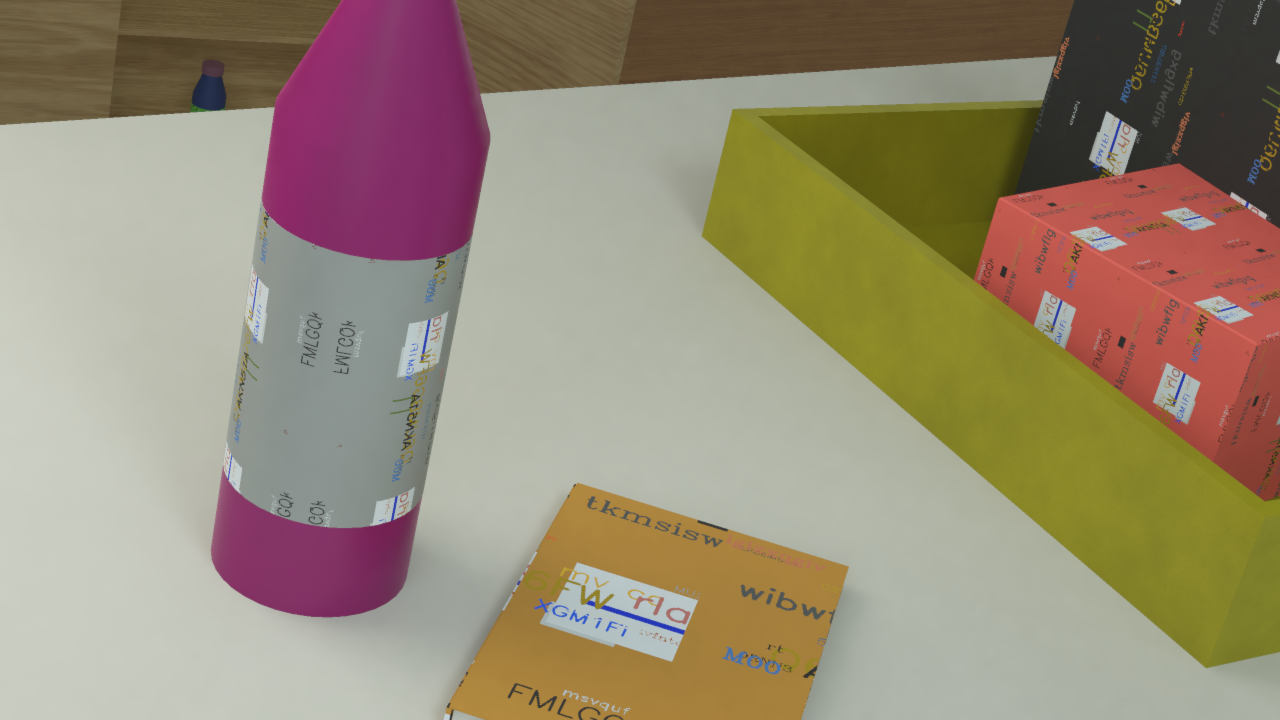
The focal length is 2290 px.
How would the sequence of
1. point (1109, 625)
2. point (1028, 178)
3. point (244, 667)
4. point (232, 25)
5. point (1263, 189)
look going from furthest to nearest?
1. point (232, 25)
2. point (1028, 178)
3. point (1263, 189)
4. point (1109, 625)
5. point (244, 667)

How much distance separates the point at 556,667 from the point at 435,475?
149 mm

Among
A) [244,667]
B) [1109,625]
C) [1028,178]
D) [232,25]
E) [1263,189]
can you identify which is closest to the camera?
[244,667]

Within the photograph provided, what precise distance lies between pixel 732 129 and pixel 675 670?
426 millimetres

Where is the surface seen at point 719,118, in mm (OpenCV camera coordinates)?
(49, -148, 1399)

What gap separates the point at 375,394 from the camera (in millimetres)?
812

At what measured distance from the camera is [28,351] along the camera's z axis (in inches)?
38.59

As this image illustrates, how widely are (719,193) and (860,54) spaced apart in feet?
10.089

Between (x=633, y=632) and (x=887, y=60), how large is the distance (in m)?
3.463

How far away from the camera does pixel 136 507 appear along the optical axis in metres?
0.892

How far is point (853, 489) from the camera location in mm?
1024

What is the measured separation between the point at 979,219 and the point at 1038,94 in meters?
0.269

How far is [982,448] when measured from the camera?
1058mm

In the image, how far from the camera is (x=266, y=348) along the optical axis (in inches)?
31.96

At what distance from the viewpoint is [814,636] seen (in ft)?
2.924

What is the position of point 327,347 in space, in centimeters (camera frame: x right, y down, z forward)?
(-10.9, -0.4, 80.0)

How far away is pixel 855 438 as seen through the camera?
3.501 feet

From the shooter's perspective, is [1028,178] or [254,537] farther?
[1028,178]

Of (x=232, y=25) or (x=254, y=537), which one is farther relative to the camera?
(x=232, y=25)

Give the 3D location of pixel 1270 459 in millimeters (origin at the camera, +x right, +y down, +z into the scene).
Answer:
(295, 47, 1071)

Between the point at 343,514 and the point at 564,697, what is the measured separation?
10.4 cm

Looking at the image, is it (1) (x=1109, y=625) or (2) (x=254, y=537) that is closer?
(2) (x=254, y=537)

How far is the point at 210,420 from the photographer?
96.1 cm
